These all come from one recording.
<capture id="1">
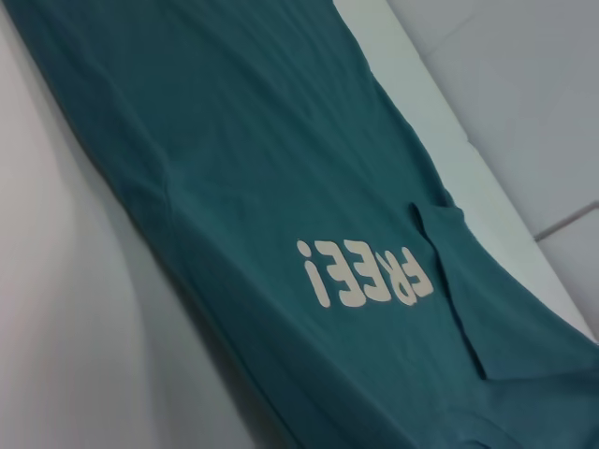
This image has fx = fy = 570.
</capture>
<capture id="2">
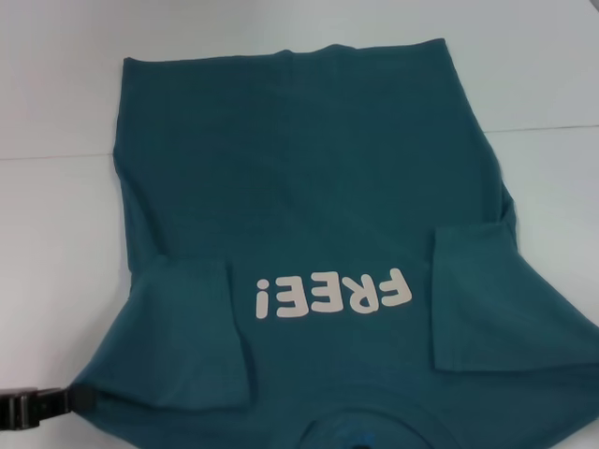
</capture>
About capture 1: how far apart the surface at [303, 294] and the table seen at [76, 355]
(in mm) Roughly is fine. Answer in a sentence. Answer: Going straight from the surface at [303, 294] to the table seen at [76, 355] covers 154 mm.
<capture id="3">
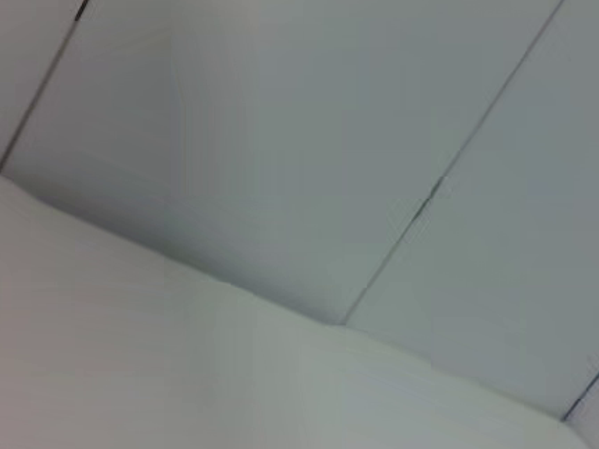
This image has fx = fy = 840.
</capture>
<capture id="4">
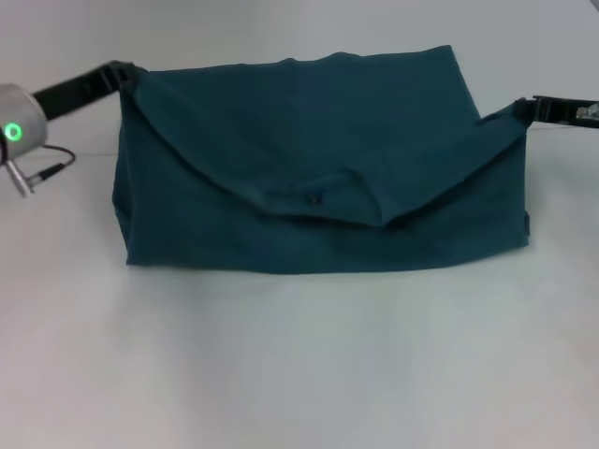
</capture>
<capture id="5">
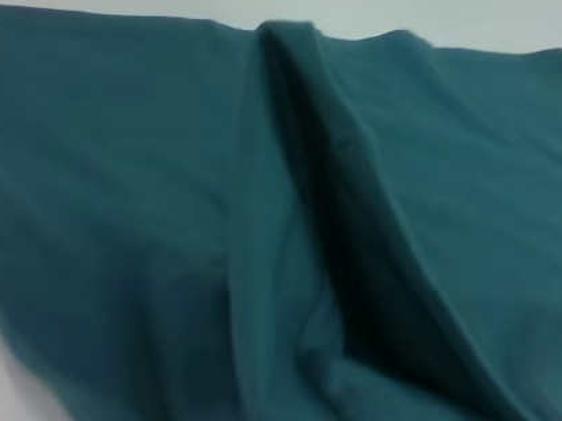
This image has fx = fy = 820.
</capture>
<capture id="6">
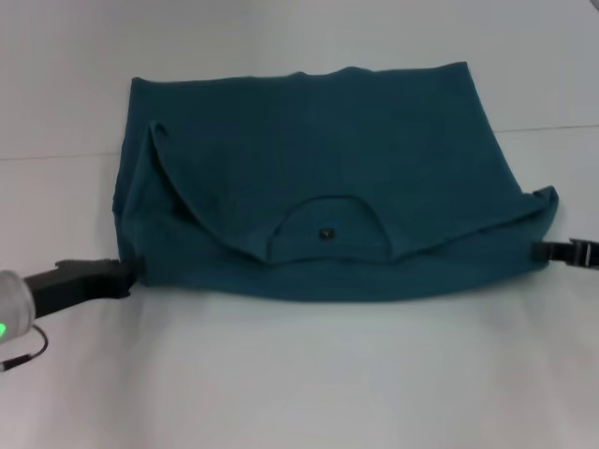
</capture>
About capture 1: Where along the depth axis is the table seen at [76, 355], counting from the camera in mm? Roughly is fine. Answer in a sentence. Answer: Along the camera's viewing axis, the table seen at [76, 355] is 229 mm out.
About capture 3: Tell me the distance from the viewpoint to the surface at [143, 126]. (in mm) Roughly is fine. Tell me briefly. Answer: The camera depth at the surface at [143, 126] is 805 mm.
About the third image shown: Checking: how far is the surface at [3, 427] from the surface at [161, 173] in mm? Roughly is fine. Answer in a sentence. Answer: The actual distance between the surface at [3, 427] and the surface at [161, 173] is close to 385 mm.
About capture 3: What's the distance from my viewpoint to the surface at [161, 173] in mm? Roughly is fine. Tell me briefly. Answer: The camera depth at the surface at [161, 173] is 826 mm.
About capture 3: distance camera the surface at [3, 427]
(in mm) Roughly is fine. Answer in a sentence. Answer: The estimated depth of the surface at [3, 427] from the camera is 480 mm.
